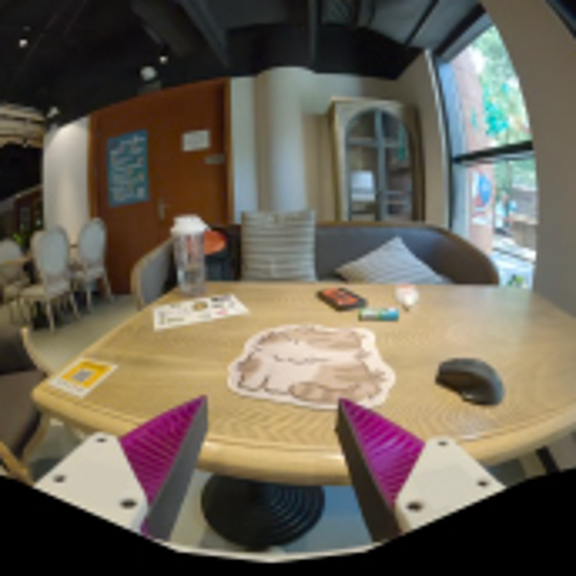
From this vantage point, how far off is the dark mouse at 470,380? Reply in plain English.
The camera is 323 mm from the dark mouse at 470,380.

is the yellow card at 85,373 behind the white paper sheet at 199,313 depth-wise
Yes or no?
no

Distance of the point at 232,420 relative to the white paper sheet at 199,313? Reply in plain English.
Straight line: 387 mm.

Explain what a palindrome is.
A palindrome is a word or phrase that reads the same forwards and backwards, such as "level".

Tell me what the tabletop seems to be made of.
Light-coloured wood

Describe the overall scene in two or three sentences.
A gripper with two purple-lined fingers faces a table holding a few small items, including a computer mouse, a clear bottle and a cat-shaped mat or cutout. Behind the table is a curved sofa with striped cushions, next to a large window. A door, a cabinet with glass panes and some pale chairs are visible further back in what looks like a café or lounge.

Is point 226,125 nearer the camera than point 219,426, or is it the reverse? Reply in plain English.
It looks like point 219,426 is nearer.

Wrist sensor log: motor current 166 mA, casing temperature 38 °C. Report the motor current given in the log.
166 mA

